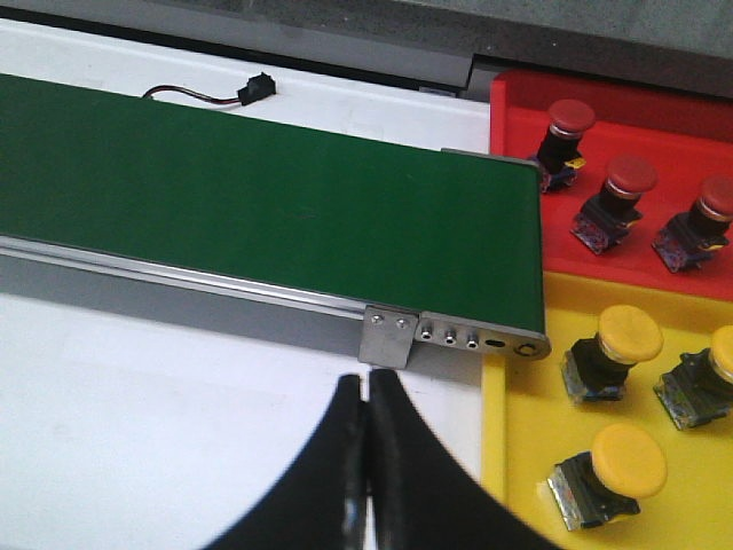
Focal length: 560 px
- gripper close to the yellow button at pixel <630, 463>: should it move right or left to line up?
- right
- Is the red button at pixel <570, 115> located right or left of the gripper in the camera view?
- right
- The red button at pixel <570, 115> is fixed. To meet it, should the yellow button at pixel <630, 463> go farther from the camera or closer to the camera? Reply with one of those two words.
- farther
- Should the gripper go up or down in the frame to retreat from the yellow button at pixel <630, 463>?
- up
